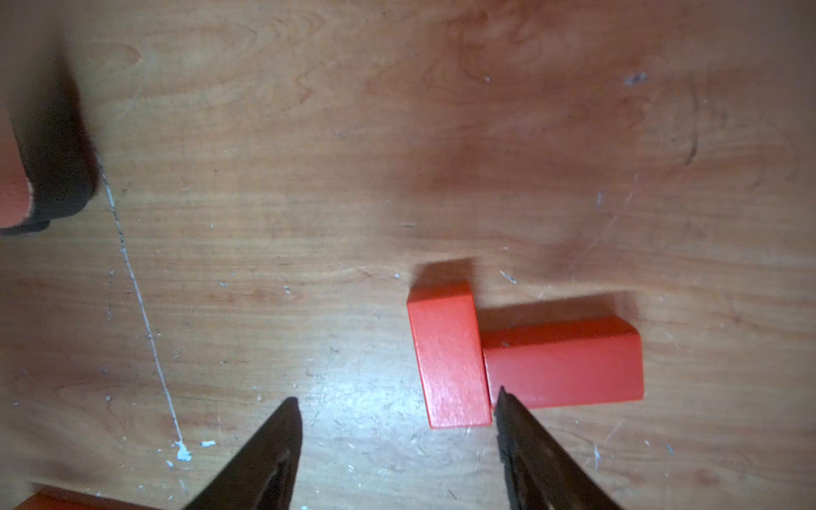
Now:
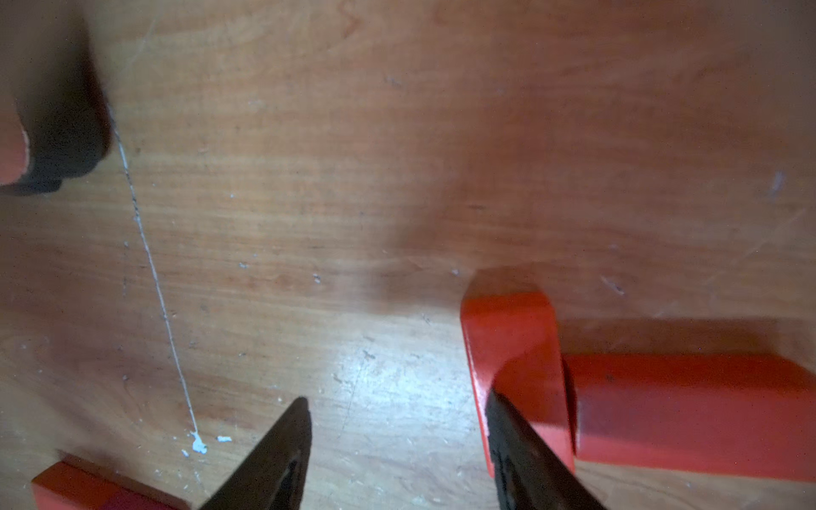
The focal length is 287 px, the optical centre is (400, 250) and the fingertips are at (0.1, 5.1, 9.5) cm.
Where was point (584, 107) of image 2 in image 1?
[475, 152]
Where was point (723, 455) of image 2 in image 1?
[583, 390]
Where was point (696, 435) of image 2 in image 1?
[566, 379]
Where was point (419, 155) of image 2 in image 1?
[363, 188]
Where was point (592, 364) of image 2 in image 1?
[500, 338]
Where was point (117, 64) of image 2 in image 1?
[105, 120]
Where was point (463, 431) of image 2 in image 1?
[414, 404]
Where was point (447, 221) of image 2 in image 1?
[387, 237]
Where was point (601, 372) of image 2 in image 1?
[507, 343]
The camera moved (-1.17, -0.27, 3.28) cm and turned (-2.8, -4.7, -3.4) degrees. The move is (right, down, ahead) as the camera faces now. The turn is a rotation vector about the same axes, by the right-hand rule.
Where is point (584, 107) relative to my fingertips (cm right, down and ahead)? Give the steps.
Same point in image 1: (475, 152)
Lens distortion: small
Corrected for the turn = (475, 152) rotated by (2.8, 4.7, 3.4) degrees = (509, 139)
Parallax in x = 509 - 584 = -75 px
Pixels from centre = 509 - 400 = 109 px
Depth = (focal length * move right - pixels from centre * move ahead) / parallax = (287 * (-1.17) - 109 * 3.28) / (-75) = (-335.79 - 357.52) / (-75) = -693.31 / (-75) = 9.2 cm
Right of the camera ≈ 6.0 cm
Down from the camera ≈ -4.3 cm
From the fingertips = (right, down, depth) - fingertips = (6.0, -4.3, 9.2) - (0.1, 5.1, 9.5) = (5.9, -9.4, -0.3) cm
Would the fingertips close on that exact spot? no
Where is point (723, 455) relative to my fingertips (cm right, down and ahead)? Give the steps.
Same point in image 1: (583, 390)
Lens distortion: small
Corrected for the turn = (583, 390) rotated by (2.8, 4.7, 3.4) degrees = (604, 392)
Parallax in x = 604 - 723 = -119 px
Pixels from centre = 604 - 400 = 204 px
Depth = (focal length * move right - pixels from centre * move ahead) / parallax = (287 * (-1.17) - 204 * 3.28) / (-119) = (-335.79 - 669.12) / (-119) = -1004.91 / (-119) = 8.4 cm
Right of the camera ≈ 9.5 cm
Down from the camera ≈ 5.6 cm
From the fingertips = (right, down, depth) - fingertips = (9.5, 5.6, 8.4) - (0.1, 5.1, 9.5) = (9.4, 0.5, -1.1) cm
Would the fingertips close on that exact spot? no
